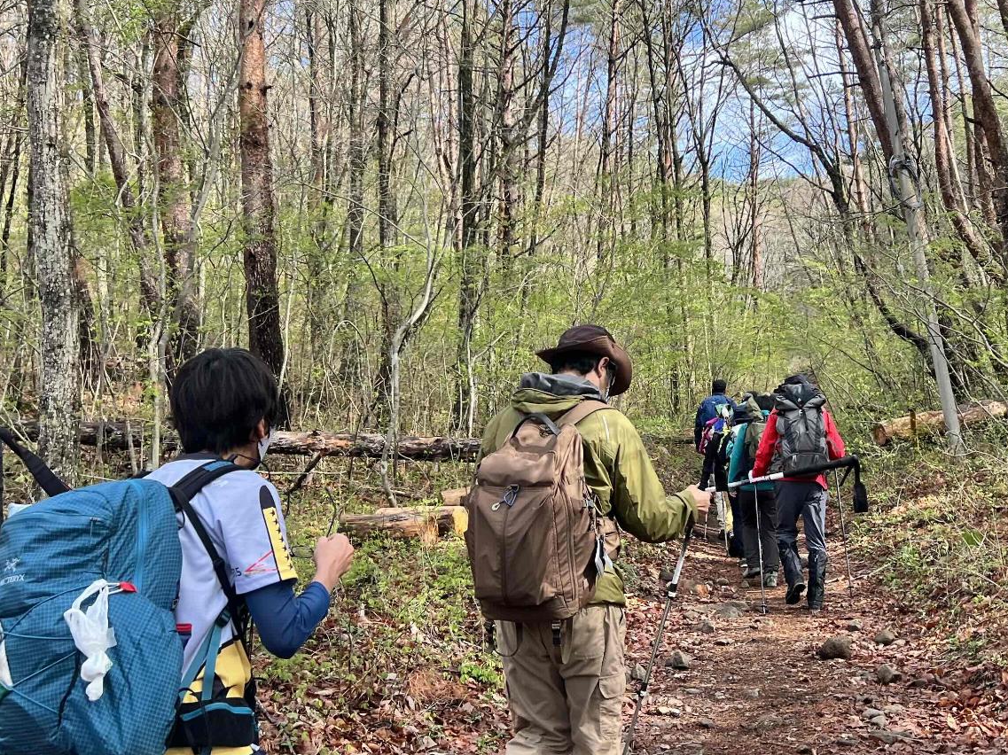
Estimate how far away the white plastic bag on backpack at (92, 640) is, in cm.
191.8
